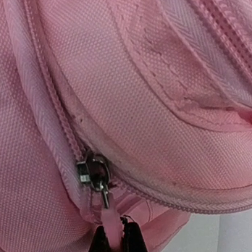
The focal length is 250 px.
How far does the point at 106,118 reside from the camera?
0.281ft

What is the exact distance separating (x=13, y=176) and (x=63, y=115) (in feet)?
0.111

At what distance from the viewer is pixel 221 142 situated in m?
0.086

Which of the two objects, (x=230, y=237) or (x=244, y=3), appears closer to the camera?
(x=244, y=3)

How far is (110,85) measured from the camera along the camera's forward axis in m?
0.080

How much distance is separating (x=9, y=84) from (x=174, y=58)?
0.188ft

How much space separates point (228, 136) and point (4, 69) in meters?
0.084

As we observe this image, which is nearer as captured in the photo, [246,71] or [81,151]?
[246,71]

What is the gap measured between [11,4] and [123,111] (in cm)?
5.5

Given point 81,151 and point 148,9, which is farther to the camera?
point 81,151

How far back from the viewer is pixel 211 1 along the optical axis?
0.063 m

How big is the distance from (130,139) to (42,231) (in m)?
0.060

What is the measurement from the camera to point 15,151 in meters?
0.089

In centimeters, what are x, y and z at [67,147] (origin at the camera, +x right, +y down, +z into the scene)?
(-2.1, 0.8, 9.0)

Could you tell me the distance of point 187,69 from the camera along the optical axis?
0.076m

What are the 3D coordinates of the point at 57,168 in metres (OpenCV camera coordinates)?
(-0.027, 0.017, 0.094)

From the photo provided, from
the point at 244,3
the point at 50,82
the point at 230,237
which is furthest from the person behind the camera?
the point at 230,237

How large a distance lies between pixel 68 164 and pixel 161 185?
3.6cm

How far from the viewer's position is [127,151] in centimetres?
8.9

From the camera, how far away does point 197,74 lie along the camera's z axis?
0.076 meters

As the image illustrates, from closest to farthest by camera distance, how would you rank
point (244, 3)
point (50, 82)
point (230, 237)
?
1. point (244, 3)
2. point (50, 82)
3. point (230, 237)

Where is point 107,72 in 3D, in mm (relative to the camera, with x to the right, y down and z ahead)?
(-6, -17, 79)

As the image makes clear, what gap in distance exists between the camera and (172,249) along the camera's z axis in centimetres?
33.2
